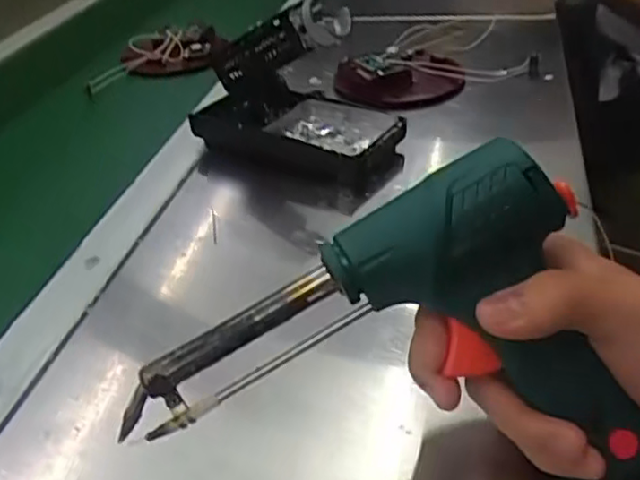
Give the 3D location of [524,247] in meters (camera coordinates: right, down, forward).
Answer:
(0.077, 0.003, 0.246)

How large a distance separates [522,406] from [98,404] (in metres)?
0.206

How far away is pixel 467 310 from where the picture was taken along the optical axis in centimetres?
25.5

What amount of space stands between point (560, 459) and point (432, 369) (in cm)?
5.8

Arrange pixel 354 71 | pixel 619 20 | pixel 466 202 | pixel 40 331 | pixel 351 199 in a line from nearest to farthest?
pixel 466 202
pixel 40 331
pixel 351 199
pixel 354 71
pixel 619 20

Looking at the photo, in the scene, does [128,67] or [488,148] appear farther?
[128,67]

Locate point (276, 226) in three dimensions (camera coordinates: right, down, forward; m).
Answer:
(-0.041, -0.013, 0.613)

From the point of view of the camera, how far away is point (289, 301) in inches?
9.88

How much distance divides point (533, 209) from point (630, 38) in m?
0.831

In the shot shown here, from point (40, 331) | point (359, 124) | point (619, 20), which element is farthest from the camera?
point (619, 20)

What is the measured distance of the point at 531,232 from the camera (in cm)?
24.6

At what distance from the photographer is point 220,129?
1.782 feet

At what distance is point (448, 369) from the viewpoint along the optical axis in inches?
10.24

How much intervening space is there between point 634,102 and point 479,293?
2.640 ft

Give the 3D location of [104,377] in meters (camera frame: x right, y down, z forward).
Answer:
(-0.114, 0.073, 0.347)

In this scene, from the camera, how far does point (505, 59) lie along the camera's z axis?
2.234 feet

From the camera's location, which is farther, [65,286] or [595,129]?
[595,129]

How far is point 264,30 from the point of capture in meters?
0.499

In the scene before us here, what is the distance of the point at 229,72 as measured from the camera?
53.5cm

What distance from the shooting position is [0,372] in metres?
0.354

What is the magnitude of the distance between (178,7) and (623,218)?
3.265 ft

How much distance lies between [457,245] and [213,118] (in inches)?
13.63

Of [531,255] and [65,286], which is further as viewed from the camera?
[65,286]
